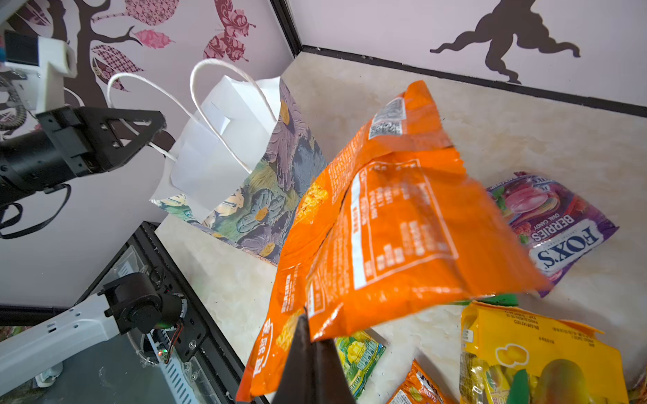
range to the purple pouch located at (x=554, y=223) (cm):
34.6
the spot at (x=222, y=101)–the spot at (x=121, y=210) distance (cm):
51.9
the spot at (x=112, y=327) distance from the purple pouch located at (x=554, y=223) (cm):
69.7
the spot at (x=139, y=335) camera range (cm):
52.1
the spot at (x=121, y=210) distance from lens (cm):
62.4
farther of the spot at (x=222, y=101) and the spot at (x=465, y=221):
spot at (x=222, y=101)
